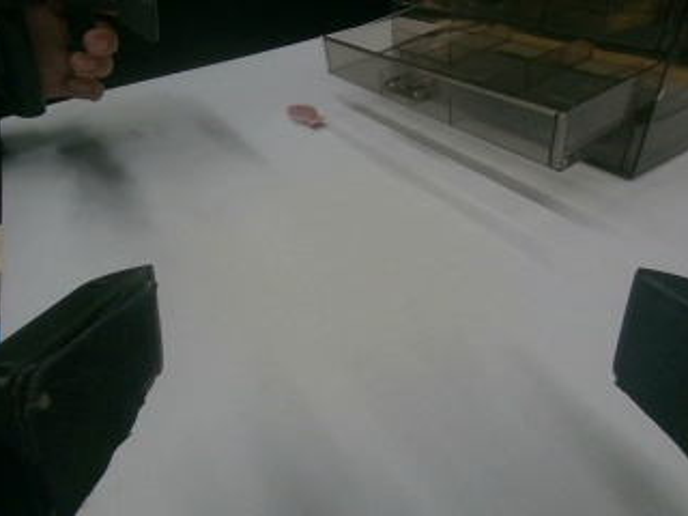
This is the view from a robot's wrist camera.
Input: Is the spot at pixel [532, 46] nearer to the camera than the spot at pixel [418, 304], or the other way round?
Output: the spot at pixel [418, 304]
Input: Is the spot at pixel [65, 222] nearer to the camera than the spot at pixel [648, 89], or the other way round?
Output: the spot at pixel [648, 89]
Input: Is the spot at pixel [26, 108] nearer to the camera than the spot at pixel [302, 338], or the other way round?
Output: the spot at pixel [302, 338]
